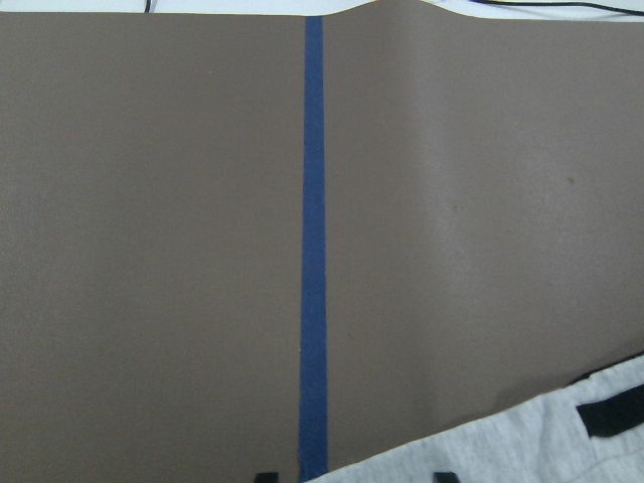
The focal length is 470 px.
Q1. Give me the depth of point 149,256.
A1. 0.198 meters

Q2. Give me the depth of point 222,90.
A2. 0.246 meters

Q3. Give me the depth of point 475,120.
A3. 0.239 meters

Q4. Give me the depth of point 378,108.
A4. 0.241 meters

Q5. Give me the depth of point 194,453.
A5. 0.162 meters

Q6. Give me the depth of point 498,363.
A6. 0.179 meters

